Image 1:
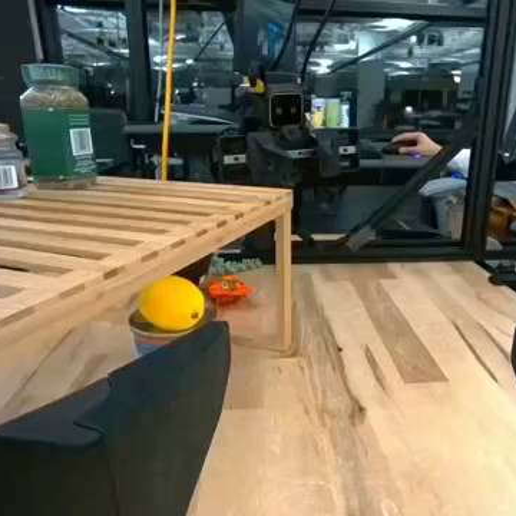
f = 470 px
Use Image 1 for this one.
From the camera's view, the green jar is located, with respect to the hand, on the left.
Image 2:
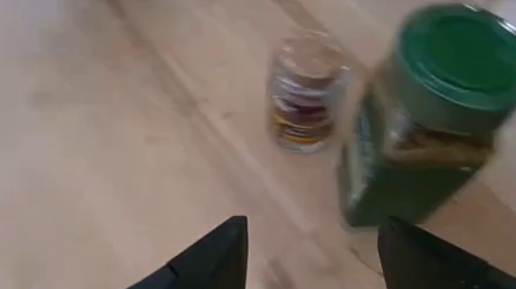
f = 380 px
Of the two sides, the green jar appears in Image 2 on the right.
